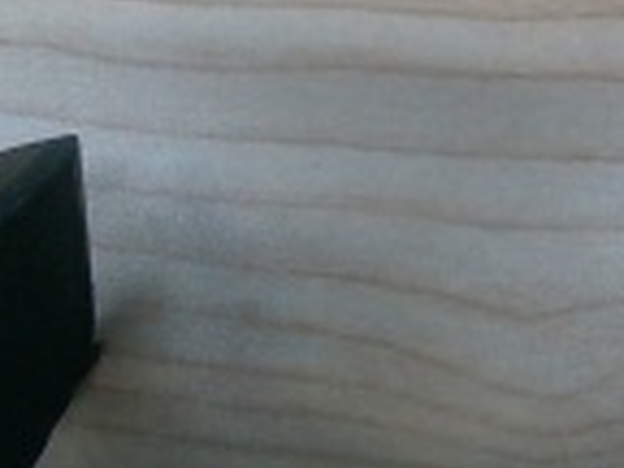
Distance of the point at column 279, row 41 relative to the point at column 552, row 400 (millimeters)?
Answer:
54 mm.
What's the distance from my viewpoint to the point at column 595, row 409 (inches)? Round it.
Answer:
4 in.
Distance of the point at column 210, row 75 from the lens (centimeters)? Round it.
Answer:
12 cm.
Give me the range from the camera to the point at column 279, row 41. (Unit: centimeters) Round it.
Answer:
12 cm.
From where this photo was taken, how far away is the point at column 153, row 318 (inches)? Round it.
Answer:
4 in.
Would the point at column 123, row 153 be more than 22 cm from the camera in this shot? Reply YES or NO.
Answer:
NO.
